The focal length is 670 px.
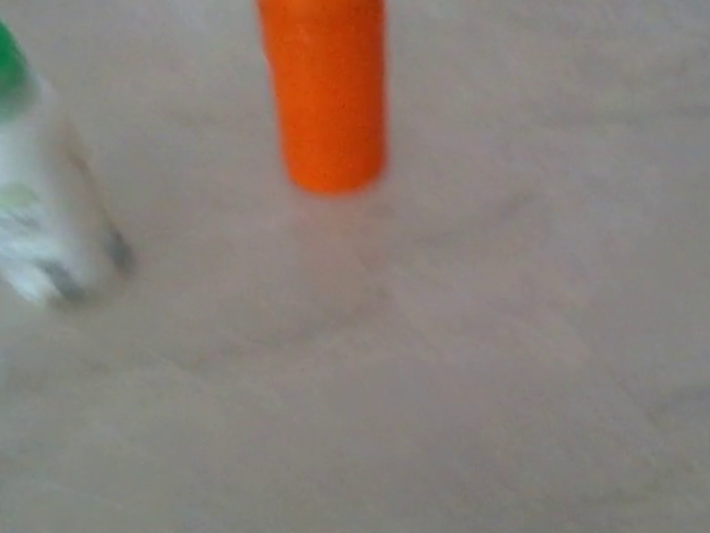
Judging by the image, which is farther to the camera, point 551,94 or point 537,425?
point 551,94

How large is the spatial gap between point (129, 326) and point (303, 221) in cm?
9.1

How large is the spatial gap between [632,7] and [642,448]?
32.0 centimetres

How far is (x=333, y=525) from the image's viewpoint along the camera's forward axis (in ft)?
0.75

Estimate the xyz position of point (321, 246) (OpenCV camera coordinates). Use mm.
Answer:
(-15, -9, 313)

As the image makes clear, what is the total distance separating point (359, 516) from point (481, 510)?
4.4cm

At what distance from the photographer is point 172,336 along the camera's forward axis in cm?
28.5

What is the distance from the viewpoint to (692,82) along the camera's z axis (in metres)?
0.39

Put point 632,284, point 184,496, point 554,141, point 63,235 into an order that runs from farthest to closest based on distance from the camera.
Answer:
point 554,141
point 632,284
point 63,235
point 184,496

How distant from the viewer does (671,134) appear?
357mm

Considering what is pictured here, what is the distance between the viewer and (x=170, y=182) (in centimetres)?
34.4

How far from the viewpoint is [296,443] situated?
0.822 ft

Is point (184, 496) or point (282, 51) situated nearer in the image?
point (184, 496)

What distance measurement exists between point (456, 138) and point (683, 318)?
150 millimetres

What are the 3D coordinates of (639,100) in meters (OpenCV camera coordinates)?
(0.163, -0.095, 0.376)

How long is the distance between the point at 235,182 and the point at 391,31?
155 mm

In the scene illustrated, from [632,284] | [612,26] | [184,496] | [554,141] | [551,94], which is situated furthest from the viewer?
[612,26]

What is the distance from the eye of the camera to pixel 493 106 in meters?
0.38

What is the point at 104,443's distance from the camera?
254mm

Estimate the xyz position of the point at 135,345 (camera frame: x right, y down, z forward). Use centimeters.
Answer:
(-9.0, 3.3, 28.2)

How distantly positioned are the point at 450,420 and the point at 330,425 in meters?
0.05

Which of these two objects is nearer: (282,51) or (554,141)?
(282,51)

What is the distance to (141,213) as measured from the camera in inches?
13.02
